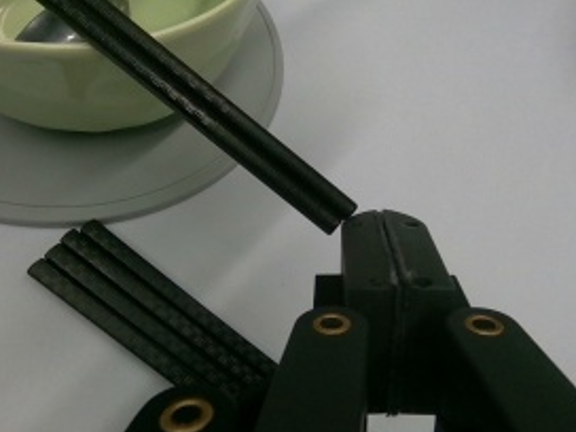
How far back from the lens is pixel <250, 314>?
15.9 centimeters
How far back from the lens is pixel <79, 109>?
14.1 centimeters
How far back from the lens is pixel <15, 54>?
11.2 centimeters
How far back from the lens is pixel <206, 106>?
10.4 centimeters
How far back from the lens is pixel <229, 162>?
18.0 centimeters
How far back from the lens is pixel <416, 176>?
19.3 centimeters
